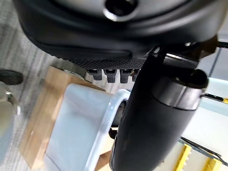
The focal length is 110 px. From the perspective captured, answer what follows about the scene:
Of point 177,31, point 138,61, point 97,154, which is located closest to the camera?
point 177,31

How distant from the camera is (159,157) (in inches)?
3.19

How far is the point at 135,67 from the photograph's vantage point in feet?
0.28

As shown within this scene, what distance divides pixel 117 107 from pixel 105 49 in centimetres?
30.5

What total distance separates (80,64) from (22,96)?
0.67 metres

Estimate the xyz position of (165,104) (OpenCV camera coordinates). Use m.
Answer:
(0.026, 0.008, 0.061)

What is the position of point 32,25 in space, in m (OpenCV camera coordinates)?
(-0.040, -0.031, 0.050)

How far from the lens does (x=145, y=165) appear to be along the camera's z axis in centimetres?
8.6

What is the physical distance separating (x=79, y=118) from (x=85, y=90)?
0.409 ft

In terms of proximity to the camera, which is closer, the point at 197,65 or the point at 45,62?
the point at 197,65

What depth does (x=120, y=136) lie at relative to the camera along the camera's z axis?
8.8cm

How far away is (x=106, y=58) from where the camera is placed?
68mm

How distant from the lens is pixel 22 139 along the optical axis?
23.93 inches

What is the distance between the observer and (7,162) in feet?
1.91

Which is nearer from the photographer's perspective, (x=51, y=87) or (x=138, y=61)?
(x=138, y=61)

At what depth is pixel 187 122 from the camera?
2.69 inches

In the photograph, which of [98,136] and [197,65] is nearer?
[197,65]

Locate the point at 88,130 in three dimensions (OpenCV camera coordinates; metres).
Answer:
(-0.113, 0.153, 0.411)

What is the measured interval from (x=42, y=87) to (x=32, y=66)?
123mm

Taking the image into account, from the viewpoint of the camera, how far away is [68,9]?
44mm

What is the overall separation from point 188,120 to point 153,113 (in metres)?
0.02

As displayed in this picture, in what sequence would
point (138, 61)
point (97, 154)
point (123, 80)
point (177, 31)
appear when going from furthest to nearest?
1. point (97, 154)
2. point (123, 80)
3. point (138, 61)
4. point (177, 31)

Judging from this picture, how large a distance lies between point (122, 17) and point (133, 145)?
0.263ft
